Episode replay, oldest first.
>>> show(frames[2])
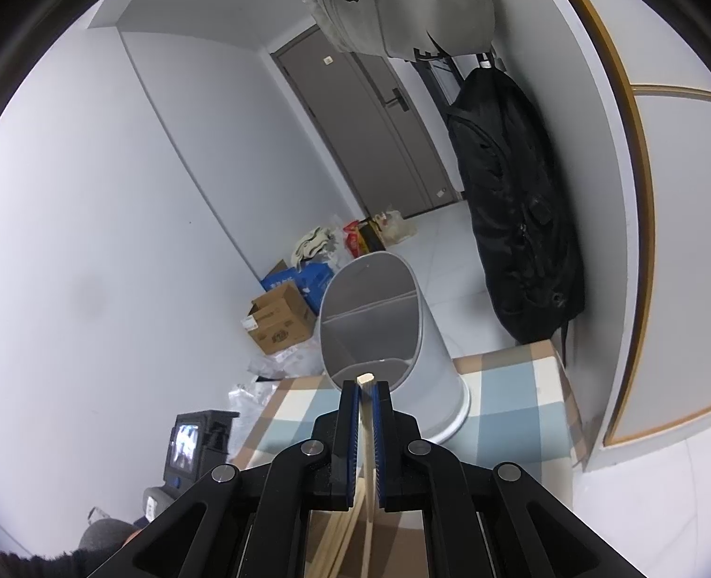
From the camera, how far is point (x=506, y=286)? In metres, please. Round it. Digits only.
0.41
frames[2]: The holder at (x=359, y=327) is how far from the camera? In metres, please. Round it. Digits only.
0.28
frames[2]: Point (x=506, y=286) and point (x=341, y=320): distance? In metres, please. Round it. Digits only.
0.29
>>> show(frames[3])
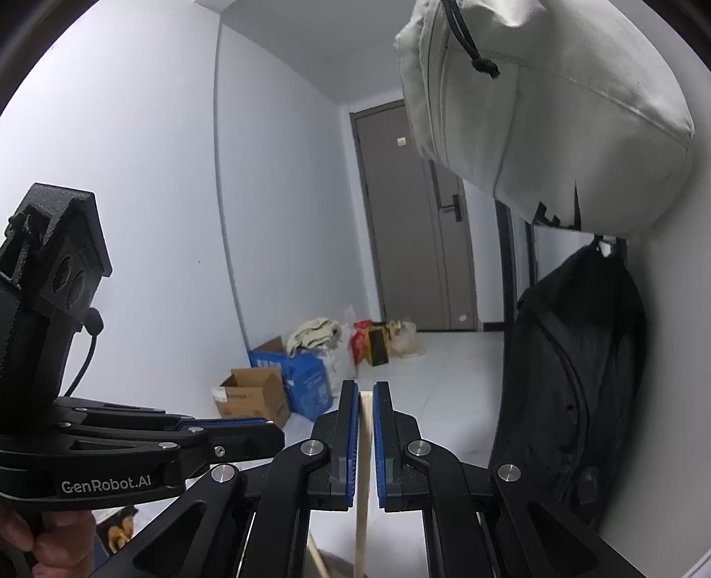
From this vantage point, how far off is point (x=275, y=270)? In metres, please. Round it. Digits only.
1.56
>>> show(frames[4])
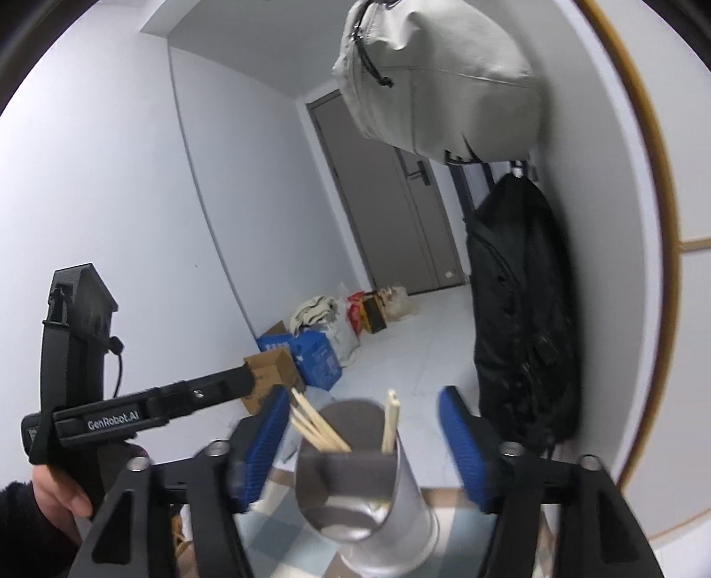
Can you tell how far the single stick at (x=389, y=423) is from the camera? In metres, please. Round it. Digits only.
0.20
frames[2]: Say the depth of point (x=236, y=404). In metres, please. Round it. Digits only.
0.99
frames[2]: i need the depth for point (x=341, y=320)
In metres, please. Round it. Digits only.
0.28
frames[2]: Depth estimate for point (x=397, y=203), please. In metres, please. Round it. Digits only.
2.54
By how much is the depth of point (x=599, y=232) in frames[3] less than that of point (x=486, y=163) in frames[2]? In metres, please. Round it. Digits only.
0.14
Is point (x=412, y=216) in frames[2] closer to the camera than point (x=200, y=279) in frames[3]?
no
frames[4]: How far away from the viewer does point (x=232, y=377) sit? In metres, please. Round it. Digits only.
0.16
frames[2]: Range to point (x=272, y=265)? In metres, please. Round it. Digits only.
1.61
